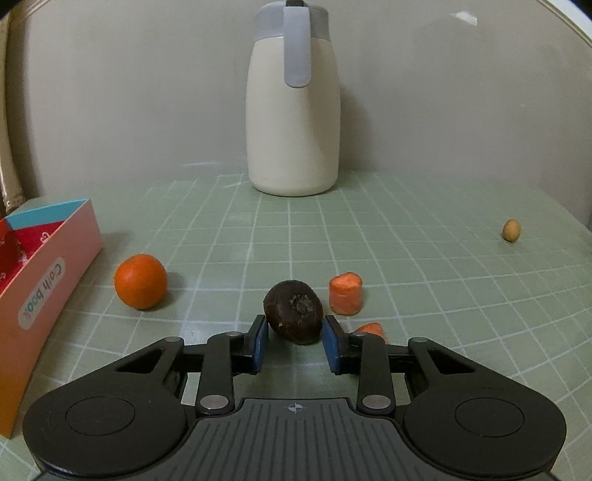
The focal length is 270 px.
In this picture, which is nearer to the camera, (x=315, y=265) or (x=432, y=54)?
(x=315, y=265)

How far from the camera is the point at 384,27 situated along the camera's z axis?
34.7cm

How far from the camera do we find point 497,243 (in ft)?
0.880

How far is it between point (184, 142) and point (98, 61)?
0.924 ft

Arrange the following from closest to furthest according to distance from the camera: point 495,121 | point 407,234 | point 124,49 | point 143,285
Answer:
point 143,285 → point 407,234 → point 124,49 → point 495,121

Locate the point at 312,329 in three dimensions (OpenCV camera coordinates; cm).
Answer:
(0.9, 3.8, 13.6)

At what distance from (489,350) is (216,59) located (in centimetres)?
53.5

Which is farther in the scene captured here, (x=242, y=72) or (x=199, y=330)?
(x=242, y=72)

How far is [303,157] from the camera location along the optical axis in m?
0.329

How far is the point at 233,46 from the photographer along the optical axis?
36.7 cm

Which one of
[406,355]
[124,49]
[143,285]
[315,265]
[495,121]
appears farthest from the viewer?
[495,121]

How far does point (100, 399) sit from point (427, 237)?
0.302 metres

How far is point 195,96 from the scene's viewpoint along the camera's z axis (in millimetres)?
411

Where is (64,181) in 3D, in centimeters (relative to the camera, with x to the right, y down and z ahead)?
(-55.0, -17.1, 47.0)

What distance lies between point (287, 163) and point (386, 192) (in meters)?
0.151

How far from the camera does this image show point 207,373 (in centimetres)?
6.9

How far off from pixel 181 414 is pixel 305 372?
106mm

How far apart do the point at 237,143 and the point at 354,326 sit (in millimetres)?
401

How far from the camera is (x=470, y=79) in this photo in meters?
0.384

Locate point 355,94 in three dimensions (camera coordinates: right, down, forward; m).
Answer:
(0.104, -0.278, 0.419)

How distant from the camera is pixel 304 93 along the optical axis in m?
0.282

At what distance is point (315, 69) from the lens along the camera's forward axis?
27.0cm

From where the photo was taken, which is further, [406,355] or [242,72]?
[242,72]
